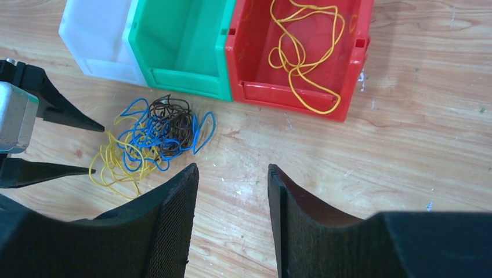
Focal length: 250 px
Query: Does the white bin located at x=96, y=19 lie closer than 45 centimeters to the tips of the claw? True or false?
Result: true
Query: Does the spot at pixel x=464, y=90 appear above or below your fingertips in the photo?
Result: above
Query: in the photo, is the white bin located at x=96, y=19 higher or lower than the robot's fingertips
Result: higher
